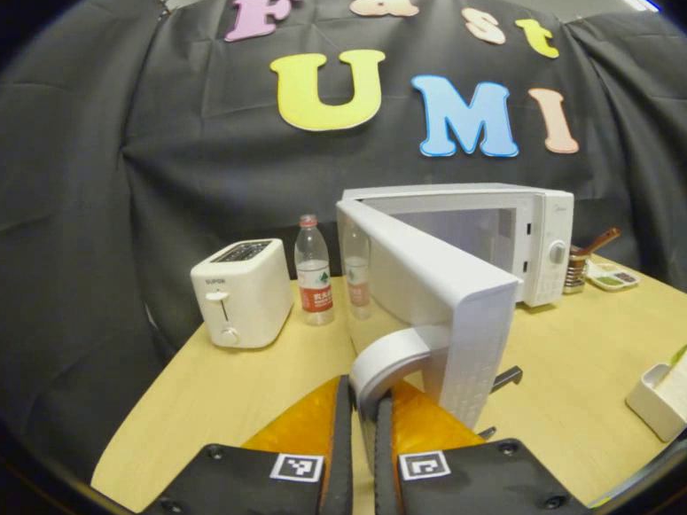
Am I right that the spot at (284, 208) is closer to the camera than the white toaster @ (242, 292), or not? Write 1 for yes and 0 for no.
Answer: 0
Find the depth of the light wooden worktop @ (210, 403).
Answer: 33.9 cm
Of the utensil holder @ (579, 266) and the rounded white door handle @ (385, 358), which one is farther from the camera?
Answer: the utensil holder
How far is the rounded white door handle @ (385, 358) to the utensil holder @ (579, 266)?
Answer: 66.0 cm
